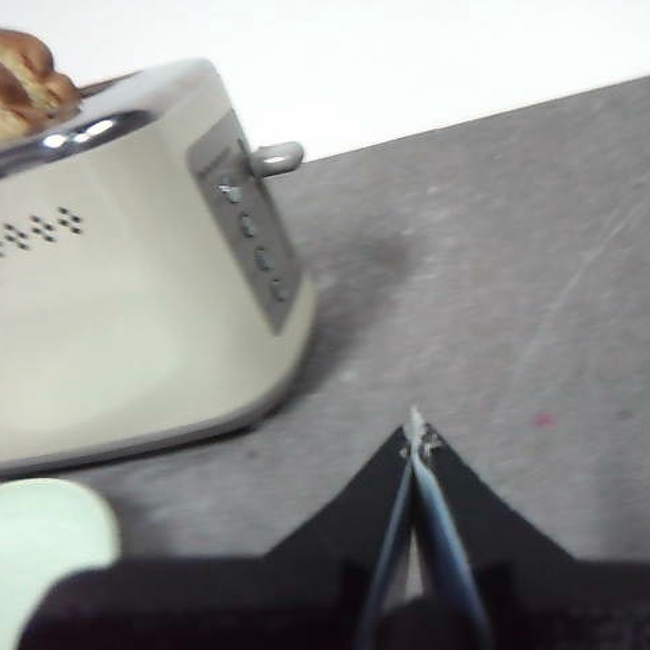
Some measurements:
How far to the side of the end effector does the toaster lie? left by 12.8 cm
What is the distance that the fingertips are from the pale mint-green plate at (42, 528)? ~27.2 cm
Still short of the toaster after the jaws advance 6.7 cm straight ahead? True or false? true
